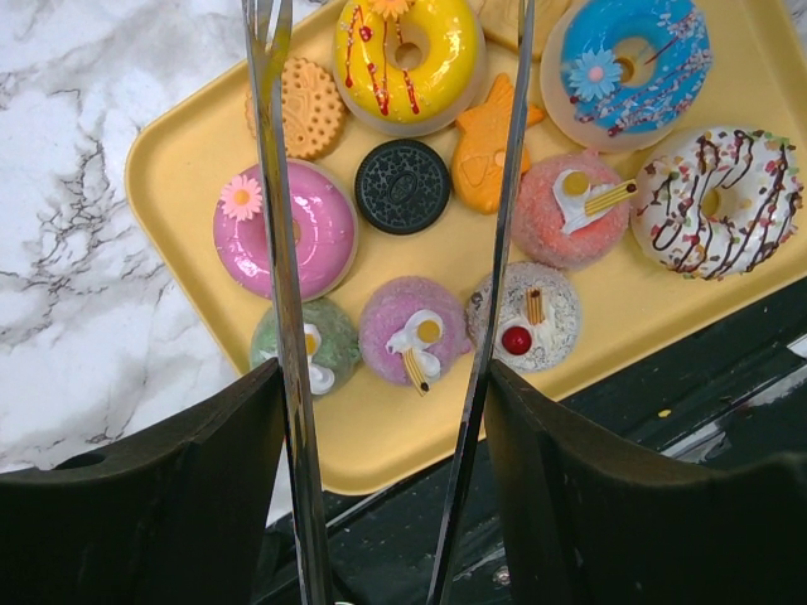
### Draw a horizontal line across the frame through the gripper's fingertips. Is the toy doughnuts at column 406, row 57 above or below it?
above

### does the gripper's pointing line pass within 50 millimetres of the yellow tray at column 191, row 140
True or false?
false

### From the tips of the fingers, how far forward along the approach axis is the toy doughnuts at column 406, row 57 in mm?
155 millimetres

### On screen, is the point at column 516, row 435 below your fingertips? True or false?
true

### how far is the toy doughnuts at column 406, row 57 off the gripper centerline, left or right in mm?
right 6 millimetres

